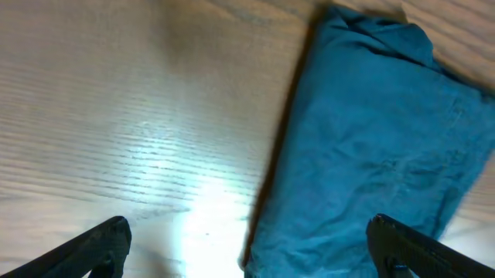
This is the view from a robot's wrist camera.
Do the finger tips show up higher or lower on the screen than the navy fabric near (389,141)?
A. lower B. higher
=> A.
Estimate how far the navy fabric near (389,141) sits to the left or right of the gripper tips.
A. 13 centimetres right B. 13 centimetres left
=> A.
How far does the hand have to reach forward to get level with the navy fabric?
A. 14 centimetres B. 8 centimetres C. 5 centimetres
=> A.
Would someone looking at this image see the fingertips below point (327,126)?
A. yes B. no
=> A.
